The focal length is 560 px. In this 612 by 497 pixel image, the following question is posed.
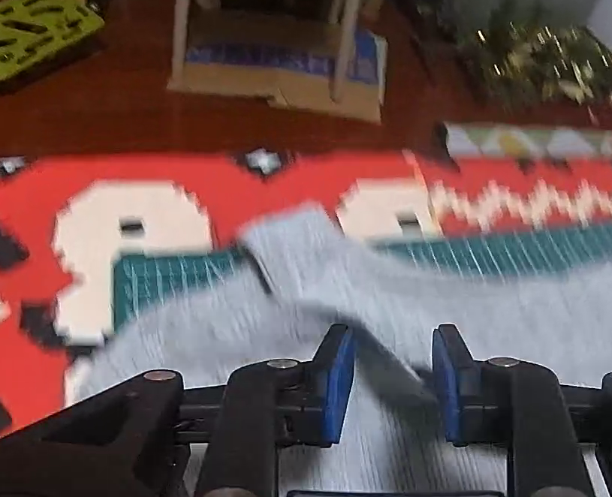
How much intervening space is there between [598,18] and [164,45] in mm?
1303

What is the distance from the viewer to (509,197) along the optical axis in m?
0.28

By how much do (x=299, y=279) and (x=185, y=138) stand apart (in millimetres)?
869

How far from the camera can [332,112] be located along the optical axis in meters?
1.12

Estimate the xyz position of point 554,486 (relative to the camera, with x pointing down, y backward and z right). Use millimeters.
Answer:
(31, -61, 30)

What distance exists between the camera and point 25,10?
1.10 m

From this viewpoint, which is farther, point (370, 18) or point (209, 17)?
point (370, 18)

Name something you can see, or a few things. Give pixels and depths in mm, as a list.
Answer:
- grey knit garment (547, 323): 214 mm

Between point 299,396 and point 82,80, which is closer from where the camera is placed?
point 299,396

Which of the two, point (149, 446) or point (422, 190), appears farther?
point (422, 190)

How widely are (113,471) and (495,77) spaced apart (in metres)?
1.35

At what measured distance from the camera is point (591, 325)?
0.707 ft

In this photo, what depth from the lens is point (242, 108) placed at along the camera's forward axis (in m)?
1.10

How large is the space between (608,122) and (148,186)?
138.7cm

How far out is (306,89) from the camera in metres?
1.15

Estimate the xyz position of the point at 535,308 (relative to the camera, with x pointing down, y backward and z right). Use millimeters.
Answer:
(26, -219, 95)

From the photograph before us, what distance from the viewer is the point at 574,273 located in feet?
0.78

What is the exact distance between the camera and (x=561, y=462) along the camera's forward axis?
6.6cm
